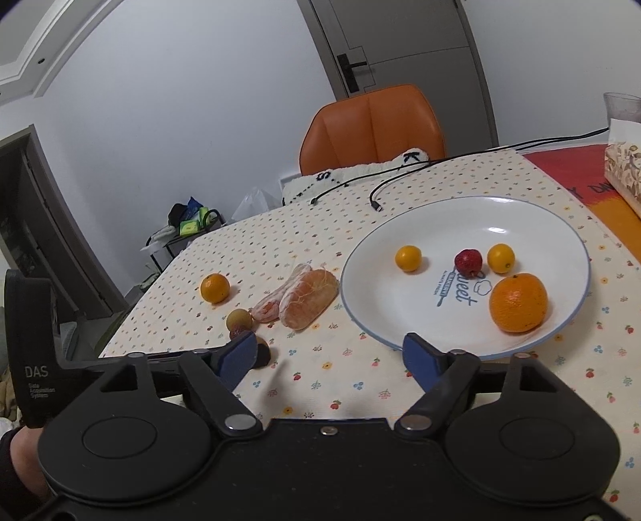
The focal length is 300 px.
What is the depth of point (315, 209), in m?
0.526
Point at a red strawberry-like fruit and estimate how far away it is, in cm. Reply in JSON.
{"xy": [468, 261], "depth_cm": 23.3}
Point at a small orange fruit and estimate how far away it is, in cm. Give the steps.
Location: (408, 259)
Endpoints: (399, 248), (418, 267)
Apparent span = √((418 − 399)² + (267 − 248)²) = 27 px
Physical span ≈ 2.5 cm
Depth = focal length × physical span / apparent span = 300 × 2.5 / 27 = 27.8 cm
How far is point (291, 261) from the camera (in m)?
0.391
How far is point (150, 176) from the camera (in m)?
1.866
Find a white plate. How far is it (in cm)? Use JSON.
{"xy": [390, 303], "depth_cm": 25.2}
